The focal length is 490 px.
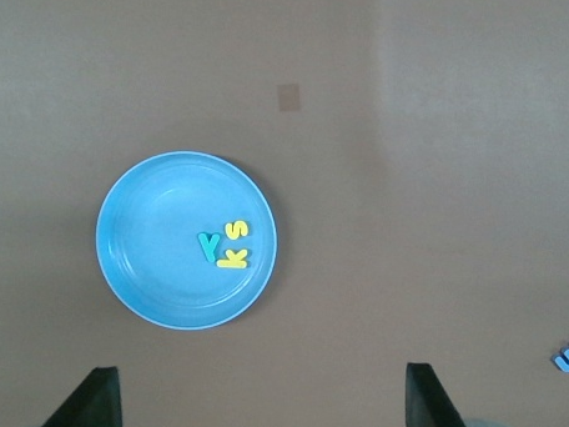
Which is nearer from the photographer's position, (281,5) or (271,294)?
(281,5)

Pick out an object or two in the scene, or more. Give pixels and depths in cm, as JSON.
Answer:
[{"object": "blue plate", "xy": [147, 260], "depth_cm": 55.8}]

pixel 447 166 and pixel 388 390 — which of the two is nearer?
pixel 447 166

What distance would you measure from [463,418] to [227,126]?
0.44 meters

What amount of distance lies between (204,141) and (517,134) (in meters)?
0.35

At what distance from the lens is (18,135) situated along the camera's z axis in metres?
0.55

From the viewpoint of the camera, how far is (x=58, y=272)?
1.868 feet

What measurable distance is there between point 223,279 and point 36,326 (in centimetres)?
23.1

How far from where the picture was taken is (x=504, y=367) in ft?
1.85

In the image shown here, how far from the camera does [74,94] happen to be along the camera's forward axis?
0.54 m

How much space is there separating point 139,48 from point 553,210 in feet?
1.64

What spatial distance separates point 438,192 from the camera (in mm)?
541

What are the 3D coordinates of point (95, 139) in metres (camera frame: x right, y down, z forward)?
(-0.214, -0.084, 0.548)

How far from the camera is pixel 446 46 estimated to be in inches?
20.48

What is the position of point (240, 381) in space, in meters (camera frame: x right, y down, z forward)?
(-0.052, 0.197, 0.578)

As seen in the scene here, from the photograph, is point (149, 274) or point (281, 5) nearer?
point (281, 5)

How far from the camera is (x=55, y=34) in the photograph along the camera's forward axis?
534mm

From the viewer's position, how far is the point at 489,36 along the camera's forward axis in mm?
517
